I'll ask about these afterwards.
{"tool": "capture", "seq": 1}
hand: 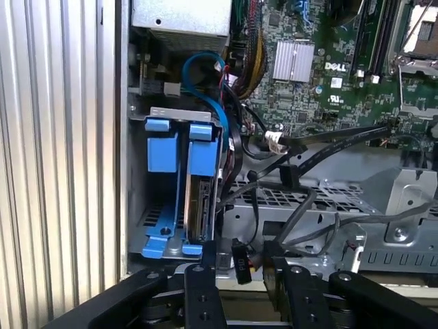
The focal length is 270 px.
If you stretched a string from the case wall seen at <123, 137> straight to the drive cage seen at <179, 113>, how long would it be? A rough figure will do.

43 mm.

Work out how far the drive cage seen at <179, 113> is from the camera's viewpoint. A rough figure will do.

196 mm.

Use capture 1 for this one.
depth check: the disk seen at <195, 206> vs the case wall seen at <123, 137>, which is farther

The disk.

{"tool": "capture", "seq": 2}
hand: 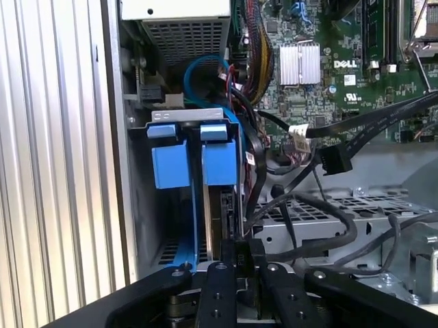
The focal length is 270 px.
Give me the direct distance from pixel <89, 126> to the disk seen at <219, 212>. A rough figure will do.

223 mm.

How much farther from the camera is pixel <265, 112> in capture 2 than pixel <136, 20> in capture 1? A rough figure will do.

121 mm.

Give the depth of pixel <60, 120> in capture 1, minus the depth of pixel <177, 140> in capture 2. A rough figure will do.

175 mm.

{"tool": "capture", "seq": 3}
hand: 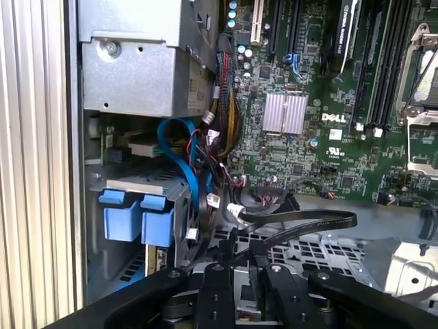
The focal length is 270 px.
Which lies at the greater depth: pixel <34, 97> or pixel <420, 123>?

Pixel <420, 123>.

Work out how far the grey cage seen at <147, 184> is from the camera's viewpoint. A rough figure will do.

202 mm.

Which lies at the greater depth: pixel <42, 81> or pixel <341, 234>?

Pixel <341, 234>.

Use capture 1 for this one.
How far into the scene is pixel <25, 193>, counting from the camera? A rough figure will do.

368 mm.

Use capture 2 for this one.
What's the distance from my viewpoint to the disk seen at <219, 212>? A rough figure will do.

177 mm.

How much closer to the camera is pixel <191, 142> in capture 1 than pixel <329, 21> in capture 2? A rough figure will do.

95 mm.

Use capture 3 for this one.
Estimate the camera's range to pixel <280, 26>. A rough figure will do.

284 mm.

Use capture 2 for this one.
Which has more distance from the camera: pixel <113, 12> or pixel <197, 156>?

Pixel <197, 156>.

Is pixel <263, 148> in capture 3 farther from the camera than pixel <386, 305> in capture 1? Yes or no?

Yes.

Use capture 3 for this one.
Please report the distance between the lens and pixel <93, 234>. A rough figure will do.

221 mm.

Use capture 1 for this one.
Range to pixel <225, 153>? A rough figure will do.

255 mm.

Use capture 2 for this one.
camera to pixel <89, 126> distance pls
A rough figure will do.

319 mm.

